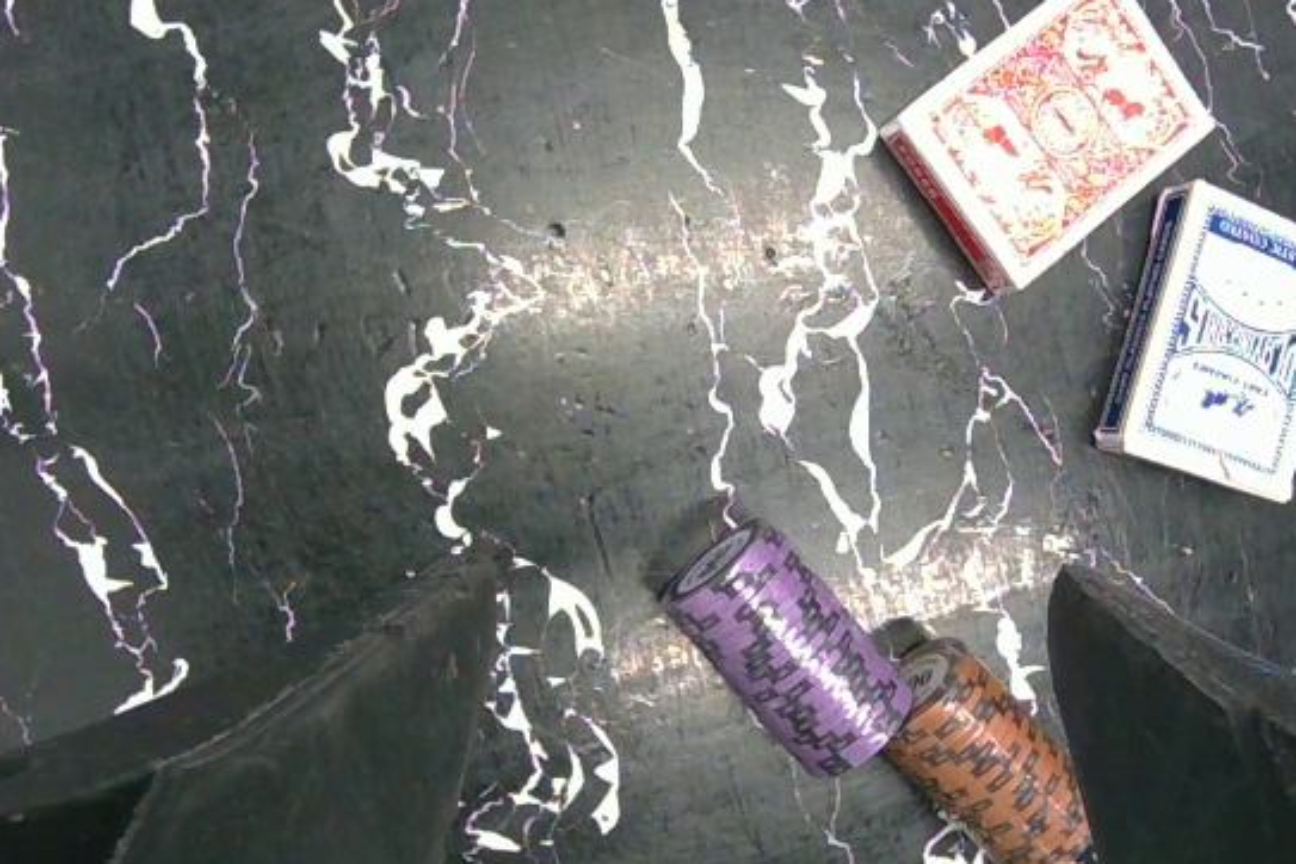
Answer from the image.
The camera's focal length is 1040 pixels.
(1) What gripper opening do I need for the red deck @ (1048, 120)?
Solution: 64 mm
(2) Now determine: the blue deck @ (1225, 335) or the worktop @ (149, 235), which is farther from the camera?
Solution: the blue deck
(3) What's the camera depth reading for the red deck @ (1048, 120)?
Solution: 319 mm
